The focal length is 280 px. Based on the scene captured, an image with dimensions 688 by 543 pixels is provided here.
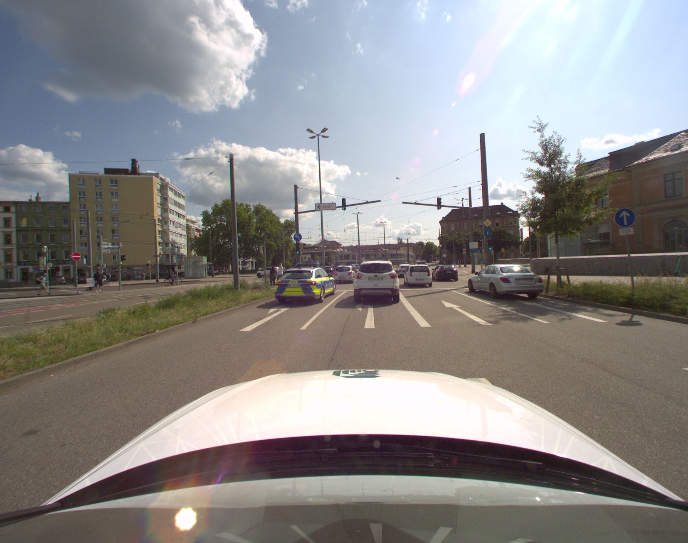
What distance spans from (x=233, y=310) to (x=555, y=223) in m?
13.0

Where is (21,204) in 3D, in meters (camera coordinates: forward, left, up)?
(59.65, 65.82, 13.67)

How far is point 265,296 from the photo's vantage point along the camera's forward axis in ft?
43.2

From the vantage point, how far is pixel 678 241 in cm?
3347

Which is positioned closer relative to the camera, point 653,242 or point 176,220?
point 653,242

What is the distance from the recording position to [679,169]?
2691 centimetres

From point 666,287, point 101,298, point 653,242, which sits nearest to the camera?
point 666,287

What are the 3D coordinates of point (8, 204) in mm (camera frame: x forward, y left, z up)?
(59136, 67659, 13493)

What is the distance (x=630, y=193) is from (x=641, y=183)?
1.70 m

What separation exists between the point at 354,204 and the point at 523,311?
14075mm

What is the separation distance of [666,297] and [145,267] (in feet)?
253

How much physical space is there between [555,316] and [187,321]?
9.81 metres

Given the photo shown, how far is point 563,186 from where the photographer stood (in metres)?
11.9

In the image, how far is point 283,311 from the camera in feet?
32.3

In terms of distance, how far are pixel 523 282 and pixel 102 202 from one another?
261 feet

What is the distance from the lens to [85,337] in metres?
6.36

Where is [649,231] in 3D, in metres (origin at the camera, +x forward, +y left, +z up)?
(29.21, -32.50, 4.24)

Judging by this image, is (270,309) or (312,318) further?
(270,309)

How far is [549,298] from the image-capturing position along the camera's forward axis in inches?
452

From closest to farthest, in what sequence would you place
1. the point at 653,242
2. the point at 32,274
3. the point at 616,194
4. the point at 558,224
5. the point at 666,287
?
the point at 666,287
the point at 558,224
the point at 653,242
the point at 616,194
the point at 32,274

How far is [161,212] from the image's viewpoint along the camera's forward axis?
224 ft

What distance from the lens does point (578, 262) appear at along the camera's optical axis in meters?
21.2

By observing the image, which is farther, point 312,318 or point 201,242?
point 201,242
